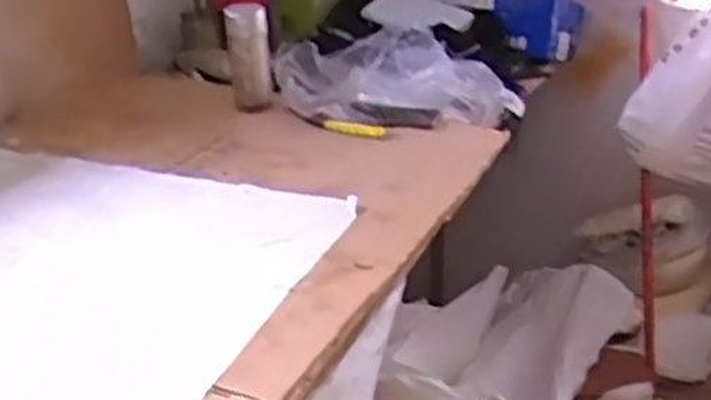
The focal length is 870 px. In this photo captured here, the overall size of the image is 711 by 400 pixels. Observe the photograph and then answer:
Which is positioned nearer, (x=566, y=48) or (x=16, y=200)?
(x=16, y=200)

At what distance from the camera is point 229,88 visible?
69.63 inches

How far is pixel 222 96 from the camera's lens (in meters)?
1.762

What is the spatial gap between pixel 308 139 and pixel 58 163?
424 mm

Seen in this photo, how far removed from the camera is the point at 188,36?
222.5 centimetres

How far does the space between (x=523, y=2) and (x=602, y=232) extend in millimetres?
628

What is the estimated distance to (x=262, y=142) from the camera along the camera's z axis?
1524 mm

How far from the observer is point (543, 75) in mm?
1931

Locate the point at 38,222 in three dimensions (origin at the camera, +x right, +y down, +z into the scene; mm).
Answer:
(-456, 33, 1249)

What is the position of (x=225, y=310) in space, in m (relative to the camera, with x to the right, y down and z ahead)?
(-0.186, 0.158, 1.239)

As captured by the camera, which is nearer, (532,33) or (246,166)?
(246,166)

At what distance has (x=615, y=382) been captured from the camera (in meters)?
1.783

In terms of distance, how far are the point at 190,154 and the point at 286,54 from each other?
31.3 centimetres

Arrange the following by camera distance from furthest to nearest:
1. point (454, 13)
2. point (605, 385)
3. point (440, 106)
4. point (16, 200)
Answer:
point (454, 13) > point (605, 385) > point (440, 106) > point (16, 200)

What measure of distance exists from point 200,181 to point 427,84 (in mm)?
528

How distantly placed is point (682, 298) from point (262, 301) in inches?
48.95

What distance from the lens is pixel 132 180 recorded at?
1.346m

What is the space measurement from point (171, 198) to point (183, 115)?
0.471 m

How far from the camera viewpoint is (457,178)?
1328mm

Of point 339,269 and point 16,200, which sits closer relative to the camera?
point 339,269

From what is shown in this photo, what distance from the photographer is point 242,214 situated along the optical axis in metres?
1.235

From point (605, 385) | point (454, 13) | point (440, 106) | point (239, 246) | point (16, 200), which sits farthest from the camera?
point (454, 13)

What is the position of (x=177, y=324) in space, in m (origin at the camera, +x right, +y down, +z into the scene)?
(-0.253, 0.177, 1.232)
